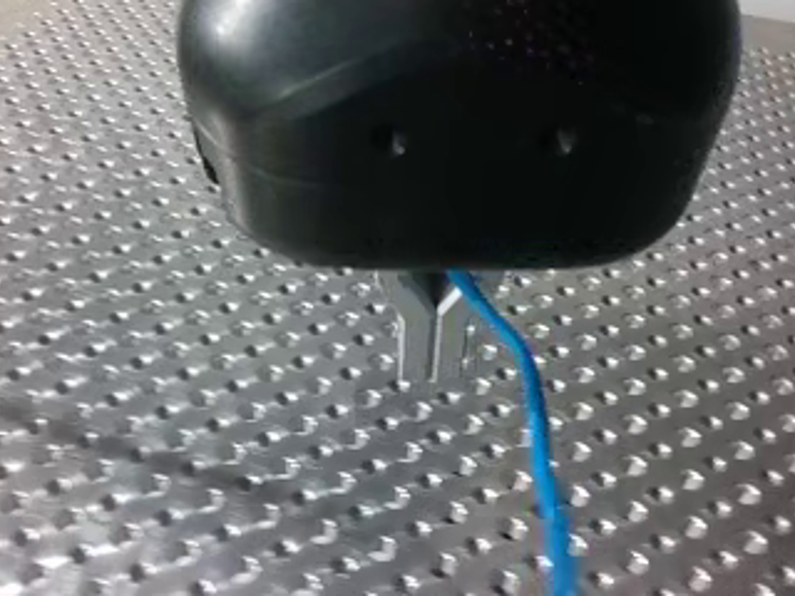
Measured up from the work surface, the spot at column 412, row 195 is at 178 mm.
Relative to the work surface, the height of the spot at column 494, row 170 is 182 mm.
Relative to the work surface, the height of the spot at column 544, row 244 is 172 mm.
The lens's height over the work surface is 227 mm.
